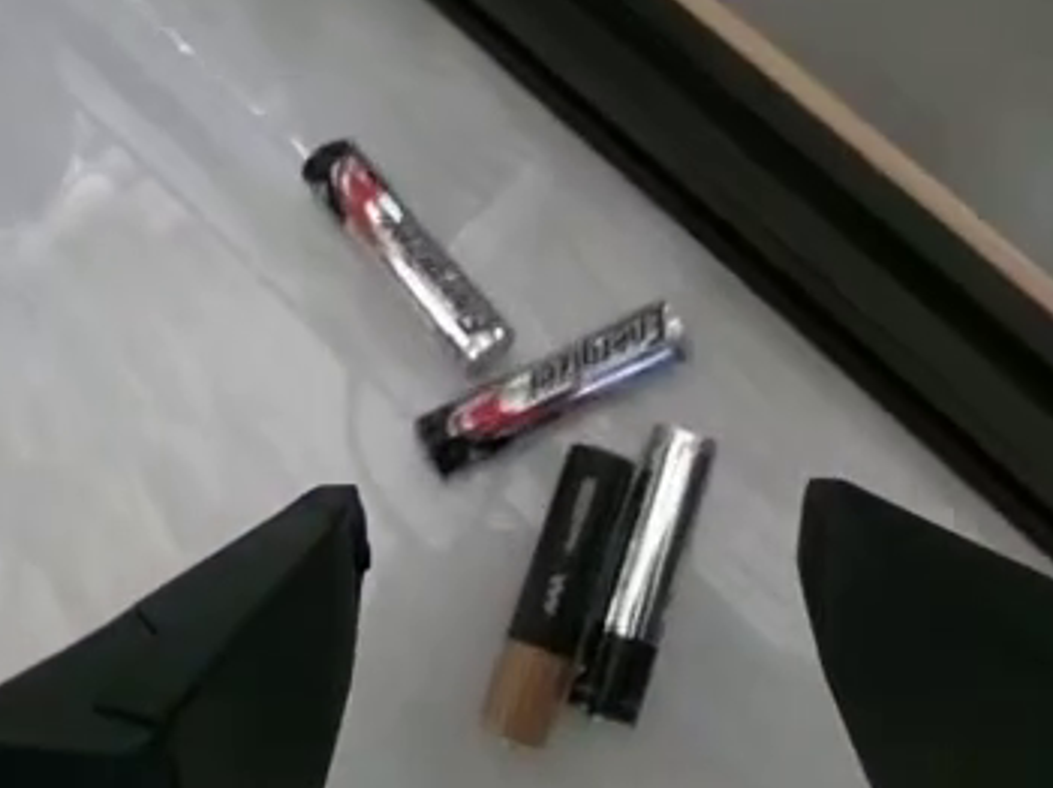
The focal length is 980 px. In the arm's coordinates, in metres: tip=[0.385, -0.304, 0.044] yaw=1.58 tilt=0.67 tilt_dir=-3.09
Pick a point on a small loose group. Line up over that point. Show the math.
Small loose group: pixel (567, 557)
Where the gripper would land: (572, 573)
Offset right in the image ≈ 0.000 m
Offset up in the image ≈ 0.002 m
Image right, in the arm's axes = (cos(yaw), sin(yaw)) = (cos(1.58), sin(1.58)) = (-0.009, 1.000)
Image up, in the arm's axes = (-sin(yaw), cos(yaw)) = (-1.000, -0.009)
Move = offset right × image right + offset up × image up = 0.000 × (-0.009, 1.000) + 0.002 × (-1.000, -0.009) = (-0.002, 0.000) m
Target = tip + move = (0.385, -0.304) + (-0.002, 0.000) = (0.383, -0.304) m
Length of the move = √((-0.002)² + 0.000²) = 0.002 m
Lined up already (within 0.02 m)? 0.002 < 0.02, so yes
